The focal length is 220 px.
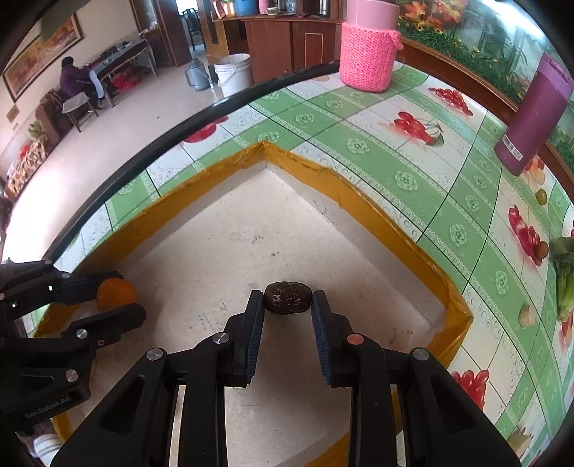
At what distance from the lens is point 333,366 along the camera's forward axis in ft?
0.222

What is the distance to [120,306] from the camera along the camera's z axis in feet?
0.355

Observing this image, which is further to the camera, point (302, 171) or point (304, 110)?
point (304, 110)

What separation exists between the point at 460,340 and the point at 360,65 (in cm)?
31.1

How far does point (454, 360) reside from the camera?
0.106 m

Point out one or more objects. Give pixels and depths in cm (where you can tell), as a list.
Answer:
- tray floor [251,230]: 15.6 cm
- dark wrinkled date [288,298]: 11.4 cm
- leafy vegetable [565,287]

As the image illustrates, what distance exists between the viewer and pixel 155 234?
14.4cm

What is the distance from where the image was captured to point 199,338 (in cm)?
12.5

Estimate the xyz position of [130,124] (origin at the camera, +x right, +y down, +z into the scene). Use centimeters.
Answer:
(-159.2, -118.5, 162.3)

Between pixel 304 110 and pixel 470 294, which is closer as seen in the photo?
pixel 470 294

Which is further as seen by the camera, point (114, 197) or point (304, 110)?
point (304, 110)

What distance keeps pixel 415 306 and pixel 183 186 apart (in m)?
0.173

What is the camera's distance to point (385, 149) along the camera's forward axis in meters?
0.190

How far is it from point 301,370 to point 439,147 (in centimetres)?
26.4

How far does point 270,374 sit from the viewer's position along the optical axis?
0.114m

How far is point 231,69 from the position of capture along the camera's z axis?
1247mm

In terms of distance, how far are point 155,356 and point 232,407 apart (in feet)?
0.247

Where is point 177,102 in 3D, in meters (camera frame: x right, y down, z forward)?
(-1.062, -1.355, 1.677)
